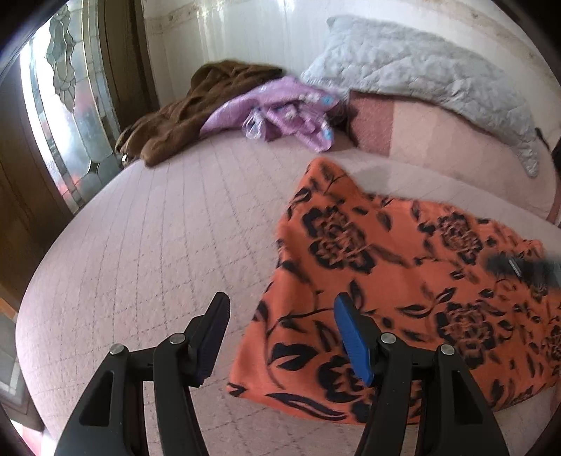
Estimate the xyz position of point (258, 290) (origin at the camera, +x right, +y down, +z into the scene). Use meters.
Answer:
(-0.020, 0.045, 0.194)

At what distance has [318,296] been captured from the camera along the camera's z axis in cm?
15.2

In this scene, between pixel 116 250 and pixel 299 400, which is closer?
pixel 299 400

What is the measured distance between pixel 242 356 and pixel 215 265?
0.11 metres

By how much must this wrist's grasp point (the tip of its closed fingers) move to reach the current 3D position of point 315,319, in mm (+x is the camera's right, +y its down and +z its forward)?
(24, 18, 8)

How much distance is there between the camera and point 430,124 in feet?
1.07

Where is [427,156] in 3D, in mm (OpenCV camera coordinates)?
(329, -189, 368)

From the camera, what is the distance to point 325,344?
0.420 ft

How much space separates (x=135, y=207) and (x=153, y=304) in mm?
210

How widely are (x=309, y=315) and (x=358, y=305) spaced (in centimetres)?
4.3

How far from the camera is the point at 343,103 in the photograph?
0.43 m

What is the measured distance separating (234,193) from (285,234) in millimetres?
150

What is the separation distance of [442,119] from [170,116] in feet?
2.07

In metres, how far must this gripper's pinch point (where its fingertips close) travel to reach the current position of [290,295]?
0.02

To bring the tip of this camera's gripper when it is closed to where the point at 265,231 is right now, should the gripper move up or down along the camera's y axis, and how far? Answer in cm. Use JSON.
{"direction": "up", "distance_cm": 4.6}

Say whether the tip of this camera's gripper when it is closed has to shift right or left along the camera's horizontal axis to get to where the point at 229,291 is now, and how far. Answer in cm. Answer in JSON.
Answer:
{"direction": "left", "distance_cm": 4.7}

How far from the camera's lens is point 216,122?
1.306ft

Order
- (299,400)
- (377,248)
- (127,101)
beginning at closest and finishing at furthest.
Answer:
(299,400), (377,248), (127,101)

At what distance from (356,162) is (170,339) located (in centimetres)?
39.1

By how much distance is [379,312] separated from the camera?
0.483 feet

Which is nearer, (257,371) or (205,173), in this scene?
(257,371)

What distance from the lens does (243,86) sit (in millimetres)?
454

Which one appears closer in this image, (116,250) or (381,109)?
(116,250)

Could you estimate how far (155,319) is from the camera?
0.566 ft

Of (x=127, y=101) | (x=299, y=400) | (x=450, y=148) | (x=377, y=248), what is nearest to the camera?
(x=299, y=400)

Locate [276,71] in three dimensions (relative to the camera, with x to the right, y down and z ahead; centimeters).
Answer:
(-1.0, -57.6, 56.5)

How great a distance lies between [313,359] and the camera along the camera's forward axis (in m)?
0.12
